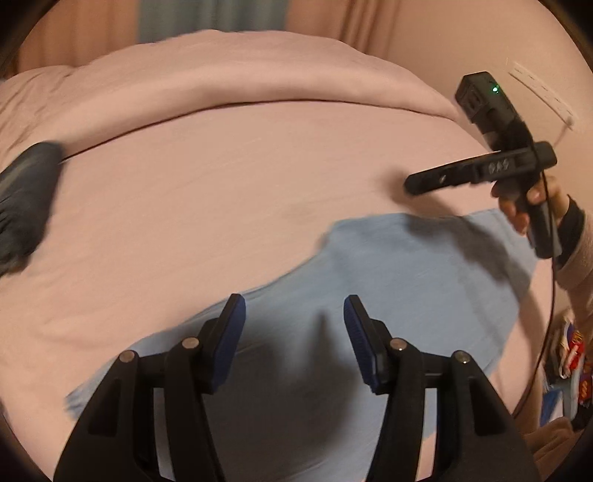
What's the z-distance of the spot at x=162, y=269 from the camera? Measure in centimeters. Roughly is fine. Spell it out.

twenty centimetres

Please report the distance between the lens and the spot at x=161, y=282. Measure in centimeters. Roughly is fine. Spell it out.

nineteen centimetres

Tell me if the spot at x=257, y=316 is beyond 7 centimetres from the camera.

yes

